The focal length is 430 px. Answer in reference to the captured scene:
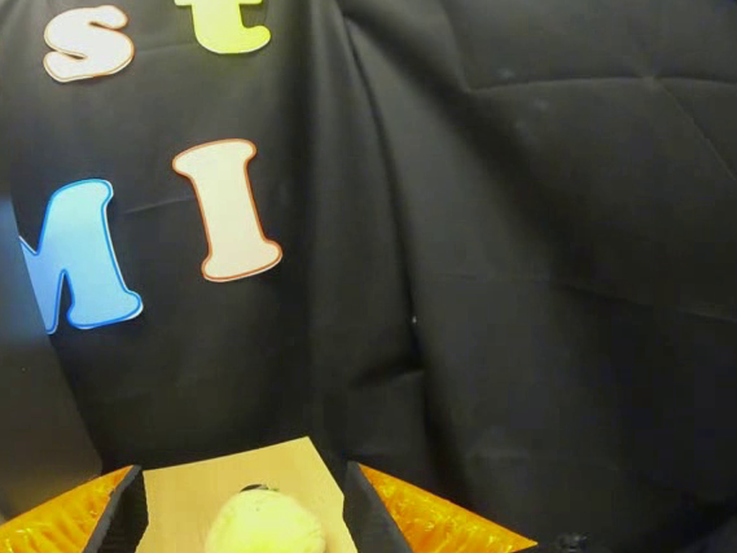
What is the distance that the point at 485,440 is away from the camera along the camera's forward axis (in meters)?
0.66

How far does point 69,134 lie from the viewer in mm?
565

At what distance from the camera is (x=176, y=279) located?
69.4 centimetres

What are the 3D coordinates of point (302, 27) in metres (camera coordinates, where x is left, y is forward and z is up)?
(0.095, 0.770, 0.634)

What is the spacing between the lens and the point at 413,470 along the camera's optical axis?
2.681 feet

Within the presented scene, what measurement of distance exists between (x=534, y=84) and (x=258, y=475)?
86.3cm

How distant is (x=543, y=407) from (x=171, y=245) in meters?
0.71

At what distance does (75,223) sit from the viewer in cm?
57.6

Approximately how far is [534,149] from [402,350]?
480 mm

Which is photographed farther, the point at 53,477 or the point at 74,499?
the point at 53,477

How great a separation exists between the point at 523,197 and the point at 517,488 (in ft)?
1.77

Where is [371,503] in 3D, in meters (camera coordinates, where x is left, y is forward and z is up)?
(-0.006, 0.114, -0.080)

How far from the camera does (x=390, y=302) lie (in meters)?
0.79

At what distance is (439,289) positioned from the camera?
0.70 metres

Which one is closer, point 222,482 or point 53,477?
point 53,477

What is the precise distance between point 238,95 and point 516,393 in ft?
2.62

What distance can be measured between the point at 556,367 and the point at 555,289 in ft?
0.43

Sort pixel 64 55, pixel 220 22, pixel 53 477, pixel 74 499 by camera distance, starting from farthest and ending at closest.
pixel 220 22 → pixel 64 55 → pixel 53 477 → pixel 74 499

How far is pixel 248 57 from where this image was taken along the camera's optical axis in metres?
0.74

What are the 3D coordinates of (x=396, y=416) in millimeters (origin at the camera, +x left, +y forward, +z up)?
(-73, 826, -326)

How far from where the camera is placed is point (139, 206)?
64.9cm

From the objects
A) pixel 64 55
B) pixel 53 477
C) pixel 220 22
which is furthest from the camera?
pixel 220 22

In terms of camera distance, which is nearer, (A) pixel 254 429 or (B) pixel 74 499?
(B) pixel 74 499
